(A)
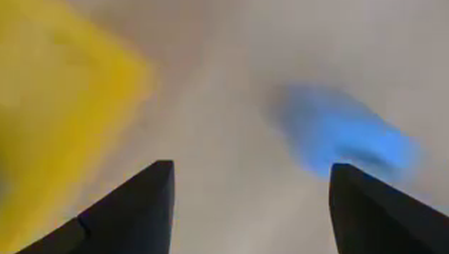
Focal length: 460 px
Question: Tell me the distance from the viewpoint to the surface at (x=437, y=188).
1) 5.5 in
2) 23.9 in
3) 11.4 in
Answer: 3

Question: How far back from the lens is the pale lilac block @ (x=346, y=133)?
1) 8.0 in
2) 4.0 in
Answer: 1

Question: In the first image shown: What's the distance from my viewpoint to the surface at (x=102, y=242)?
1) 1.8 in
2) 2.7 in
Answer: 2

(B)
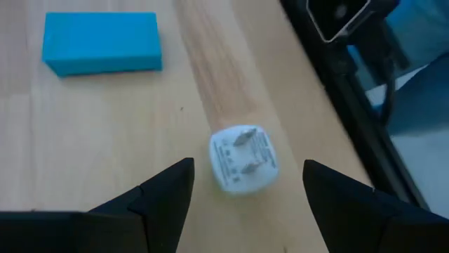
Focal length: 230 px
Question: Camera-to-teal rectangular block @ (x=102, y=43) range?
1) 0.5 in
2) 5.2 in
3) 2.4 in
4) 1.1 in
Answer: 2

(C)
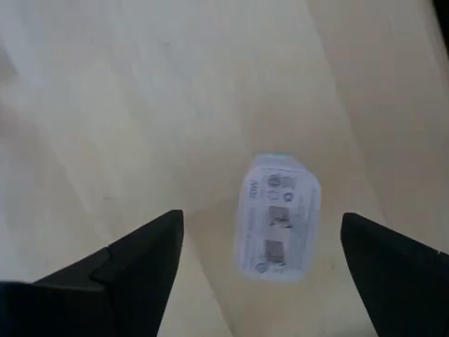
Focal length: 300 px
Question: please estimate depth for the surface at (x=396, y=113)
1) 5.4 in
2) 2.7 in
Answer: 1

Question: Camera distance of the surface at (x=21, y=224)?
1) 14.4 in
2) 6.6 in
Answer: 2

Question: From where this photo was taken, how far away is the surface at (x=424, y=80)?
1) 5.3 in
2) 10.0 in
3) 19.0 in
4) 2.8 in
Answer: 1

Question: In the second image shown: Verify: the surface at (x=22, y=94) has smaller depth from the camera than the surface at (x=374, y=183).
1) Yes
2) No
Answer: 1

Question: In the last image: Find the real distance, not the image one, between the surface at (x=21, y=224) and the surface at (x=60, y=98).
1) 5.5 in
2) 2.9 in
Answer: 2

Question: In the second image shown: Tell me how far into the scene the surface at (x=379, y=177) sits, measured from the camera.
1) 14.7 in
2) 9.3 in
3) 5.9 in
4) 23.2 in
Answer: 3

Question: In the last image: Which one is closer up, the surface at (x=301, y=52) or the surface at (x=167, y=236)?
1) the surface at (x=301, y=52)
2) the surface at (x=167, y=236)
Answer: 2

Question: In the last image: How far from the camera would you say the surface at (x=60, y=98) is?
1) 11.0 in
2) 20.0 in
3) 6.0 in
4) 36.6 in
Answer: 3

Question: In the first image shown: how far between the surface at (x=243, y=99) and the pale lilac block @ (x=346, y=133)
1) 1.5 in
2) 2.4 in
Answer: 2

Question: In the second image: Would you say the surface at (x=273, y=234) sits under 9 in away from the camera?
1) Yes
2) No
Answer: 1

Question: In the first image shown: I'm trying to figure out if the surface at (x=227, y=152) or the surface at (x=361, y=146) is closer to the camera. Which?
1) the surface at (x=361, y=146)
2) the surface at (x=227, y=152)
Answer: 1

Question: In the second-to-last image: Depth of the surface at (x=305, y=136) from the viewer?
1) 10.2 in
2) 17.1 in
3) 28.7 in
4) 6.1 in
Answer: 4

